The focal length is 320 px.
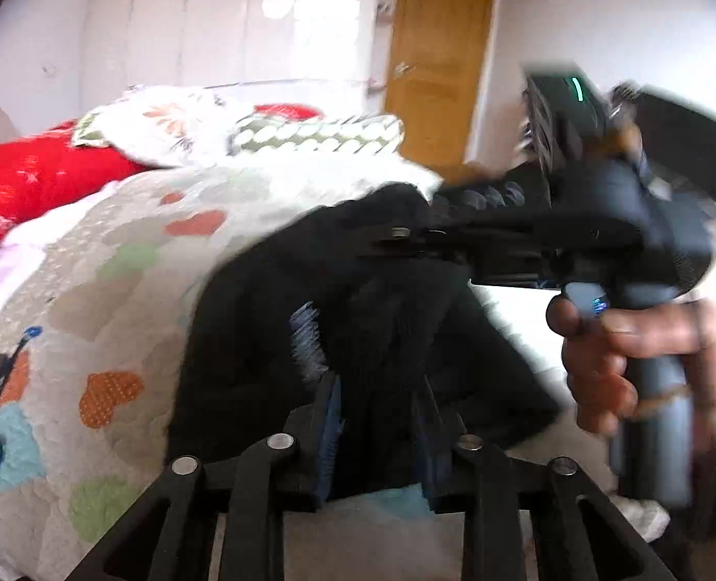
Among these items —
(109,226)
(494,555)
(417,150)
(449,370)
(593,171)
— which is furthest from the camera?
(417,150)

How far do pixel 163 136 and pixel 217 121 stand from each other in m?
0.196

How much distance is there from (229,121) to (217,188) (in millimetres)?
439

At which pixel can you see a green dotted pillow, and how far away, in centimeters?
(319, 135), 69.4 centimeters

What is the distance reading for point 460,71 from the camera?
2420 millimetres

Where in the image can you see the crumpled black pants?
(252, 342)

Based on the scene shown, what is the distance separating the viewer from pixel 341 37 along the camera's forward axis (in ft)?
5.359

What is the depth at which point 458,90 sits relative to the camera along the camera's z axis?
2.544 meters

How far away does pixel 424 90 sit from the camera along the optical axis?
2.501m

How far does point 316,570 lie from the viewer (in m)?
0.106

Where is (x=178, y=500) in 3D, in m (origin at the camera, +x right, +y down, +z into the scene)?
(-0.041, 0.046, 0.051)

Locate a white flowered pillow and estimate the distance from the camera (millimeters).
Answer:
[159, 120], 565 millimeters

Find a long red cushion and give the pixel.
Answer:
(30, 182)

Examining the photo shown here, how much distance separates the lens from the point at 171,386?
183 mm

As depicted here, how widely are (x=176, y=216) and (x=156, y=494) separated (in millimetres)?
447

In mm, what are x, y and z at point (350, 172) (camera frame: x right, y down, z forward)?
(-15, -226, 582)

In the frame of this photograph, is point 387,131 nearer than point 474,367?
No

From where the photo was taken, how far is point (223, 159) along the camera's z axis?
0.668 metres

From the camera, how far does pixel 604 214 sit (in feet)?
0.251

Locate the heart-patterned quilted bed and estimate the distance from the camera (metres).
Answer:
(117, 291), 0.261 metres

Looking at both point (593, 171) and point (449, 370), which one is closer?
point (593, 171)

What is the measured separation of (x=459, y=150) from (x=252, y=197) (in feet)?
9.970
